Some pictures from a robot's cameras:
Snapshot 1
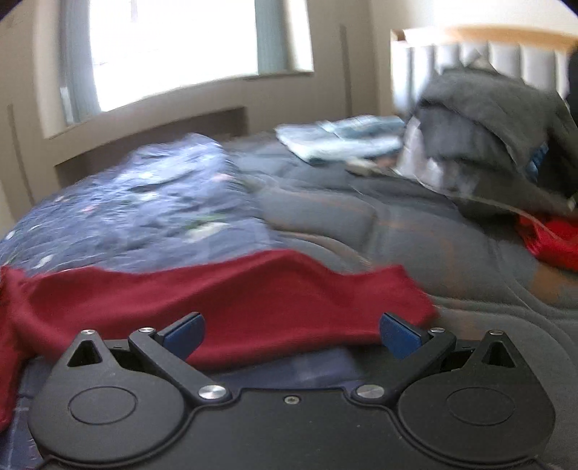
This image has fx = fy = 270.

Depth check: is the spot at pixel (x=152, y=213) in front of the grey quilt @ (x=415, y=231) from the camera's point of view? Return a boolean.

False

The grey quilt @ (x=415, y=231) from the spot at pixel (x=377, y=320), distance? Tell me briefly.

Close to 19.6 cm.

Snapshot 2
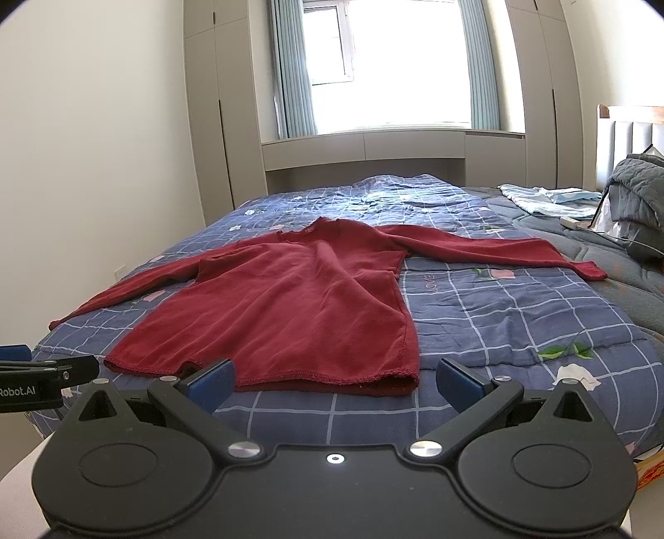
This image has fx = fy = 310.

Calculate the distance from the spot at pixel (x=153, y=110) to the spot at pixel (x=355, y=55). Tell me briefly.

Best guess: 172.6 cm.

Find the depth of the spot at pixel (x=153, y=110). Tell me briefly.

About 149.6 cm.

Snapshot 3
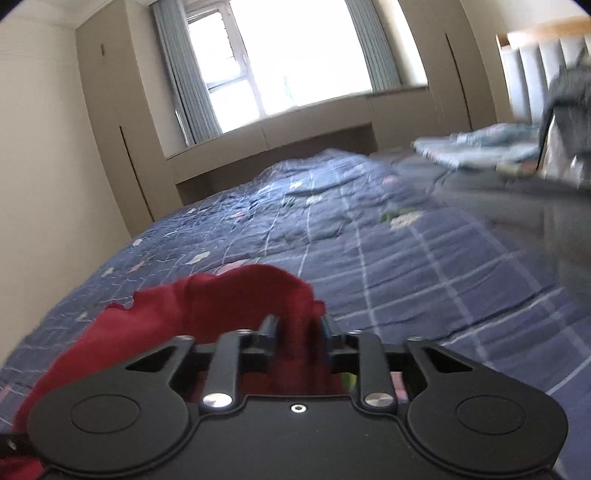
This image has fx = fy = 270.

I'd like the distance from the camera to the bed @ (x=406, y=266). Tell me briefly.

25.2 cm or so.

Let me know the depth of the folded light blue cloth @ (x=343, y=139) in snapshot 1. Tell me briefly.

Roughly 85.3 cm.

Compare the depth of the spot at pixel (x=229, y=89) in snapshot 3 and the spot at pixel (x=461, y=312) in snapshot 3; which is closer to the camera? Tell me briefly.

I'd say the spot at pixel (x=461, y=312) in snapshot 3.

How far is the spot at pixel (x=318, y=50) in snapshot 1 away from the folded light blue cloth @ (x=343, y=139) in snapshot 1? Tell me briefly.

~118.8 cm

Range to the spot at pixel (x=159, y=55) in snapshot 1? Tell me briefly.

Approximately 159.6 cm.

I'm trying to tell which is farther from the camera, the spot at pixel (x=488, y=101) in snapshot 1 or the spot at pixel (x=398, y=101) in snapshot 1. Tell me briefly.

Looks like the spot at pixel (x=398, y=101) in snapshot 1.

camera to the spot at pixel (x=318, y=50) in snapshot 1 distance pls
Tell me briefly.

It's roughly 149.9 cm from the lens.

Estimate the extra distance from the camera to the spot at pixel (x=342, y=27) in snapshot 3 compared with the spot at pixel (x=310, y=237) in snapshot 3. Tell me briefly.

By about 135.2 cm.

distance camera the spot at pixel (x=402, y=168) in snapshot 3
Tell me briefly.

That's 79.2 cm.

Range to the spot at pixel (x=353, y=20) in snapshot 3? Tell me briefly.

It's 161.4 cm away.

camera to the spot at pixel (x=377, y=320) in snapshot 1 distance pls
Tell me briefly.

Roughly 21.3 cm from the viewpoint.

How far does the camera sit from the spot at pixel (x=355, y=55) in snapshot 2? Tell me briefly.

Depth: 215.5 cm.

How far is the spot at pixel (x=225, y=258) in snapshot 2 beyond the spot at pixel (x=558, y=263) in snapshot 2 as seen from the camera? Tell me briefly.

Something like 14.5 cm.

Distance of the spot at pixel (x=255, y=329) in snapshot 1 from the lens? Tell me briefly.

Close to 19.7 cm.

